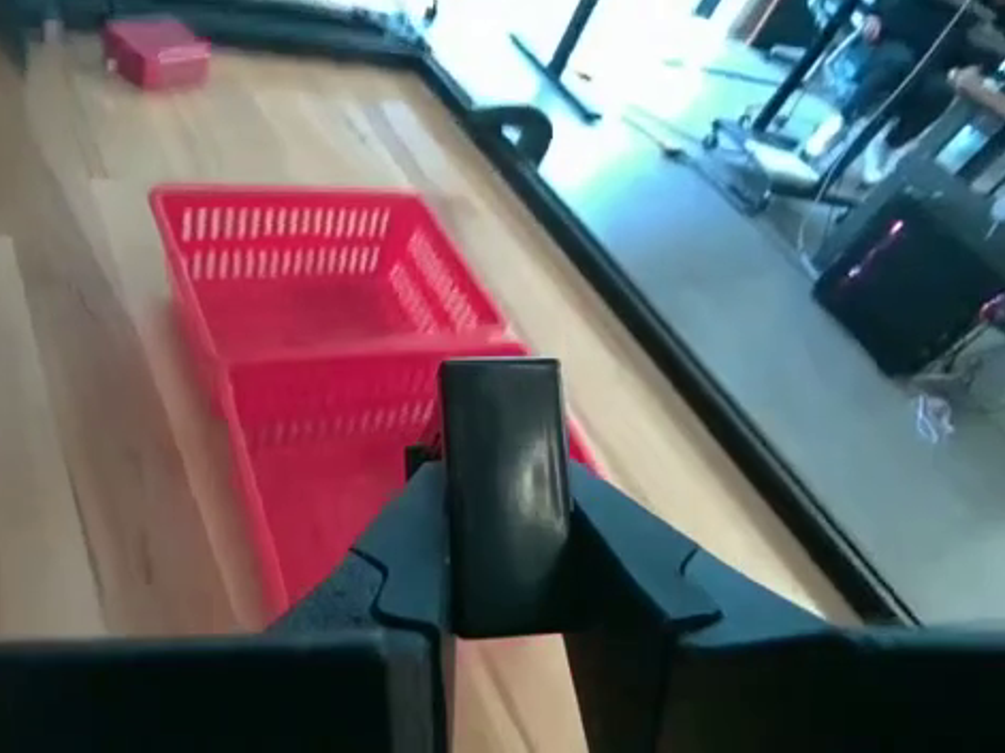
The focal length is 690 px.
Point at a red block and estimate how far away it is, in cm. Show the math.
Position in the image: (156, 50)
Edges: (105, 53), (208, 53)
Size in the image = 208 - 105 = 103 px
True size ~ 7.0 cm
Depth = focal length * true size / size in the image = 690 * 7.0 / 103 = 46.9 cm
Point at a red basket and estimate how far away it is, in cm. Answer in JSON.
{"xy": [316, 271], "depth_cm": 40.6}
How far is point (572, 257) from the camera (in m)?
0.539
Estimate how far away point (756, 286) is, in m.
2.649
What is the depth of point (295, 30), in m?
0.602
